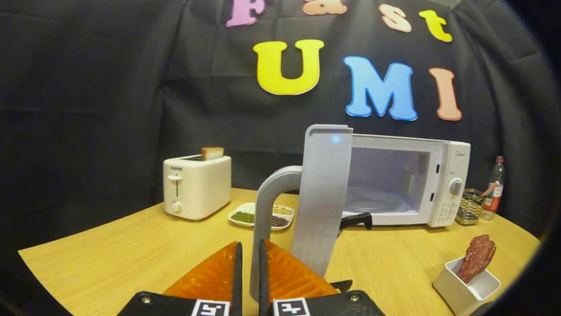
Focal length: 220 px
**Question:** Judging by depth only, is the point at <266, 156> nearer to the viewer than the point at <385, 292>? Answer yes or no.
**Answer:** No

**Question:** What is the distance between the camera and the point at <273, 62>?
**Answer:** 89.0 cm

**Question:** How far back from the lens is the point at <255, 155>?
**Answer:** 89.8 cm

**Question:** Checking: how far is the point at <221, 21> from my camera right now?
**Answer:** 92.0 cm

